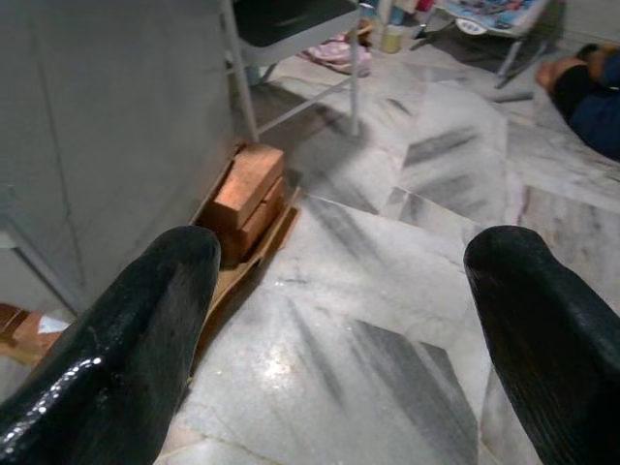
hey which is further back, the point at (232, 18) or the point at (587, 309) The point at (232, 18)
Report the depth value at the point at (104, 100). 16.5 in
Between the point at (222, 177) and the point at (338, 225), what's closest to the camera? The point at (222, 177)
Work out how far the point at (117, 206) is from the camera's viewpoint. 19.4 in
